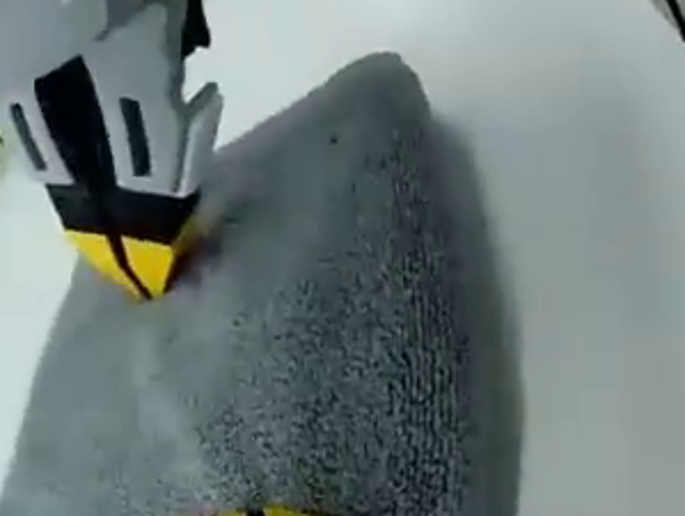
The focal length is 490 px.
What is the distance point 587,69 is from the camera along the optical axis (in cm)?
16.0

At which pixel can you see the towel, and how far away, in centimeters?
(292, 331), 13.2 centimeters

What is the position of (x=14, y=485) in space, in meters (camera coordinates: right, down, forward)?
(-0.137, 0.096, 0.155)

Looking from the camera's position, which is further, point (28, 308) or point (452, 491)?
point (28, 308)

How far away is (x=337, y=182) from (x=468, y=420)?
8.3 centimetres

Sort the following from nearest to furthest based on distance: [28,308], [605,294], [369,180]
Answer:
[605,294]
[369,180]
[28,308]

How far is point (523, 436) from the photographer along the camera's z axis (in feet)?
0.347

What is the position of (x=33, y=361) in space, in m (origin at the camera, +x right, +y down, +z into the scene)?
(-0.178, 0.058, 0.235)

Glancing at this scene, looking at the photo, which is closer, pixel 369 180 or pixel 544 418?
pixel 544 418

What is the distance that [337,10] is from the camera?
0.939 ft

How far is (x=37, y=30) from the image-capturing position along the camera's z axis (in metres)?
0.064

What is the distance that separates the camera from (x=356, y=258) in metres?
0.134

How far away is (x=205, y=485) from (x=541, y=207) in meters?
0.127

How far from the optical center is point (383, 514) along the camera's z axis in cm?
9.6

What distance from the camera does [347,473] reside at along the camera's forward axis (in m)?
0.105

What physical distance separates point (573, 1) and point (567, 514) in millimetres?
209

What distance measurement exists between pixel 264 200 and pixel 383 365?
78 millimetres

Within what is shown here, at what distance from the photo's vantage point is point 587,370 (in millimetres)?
107
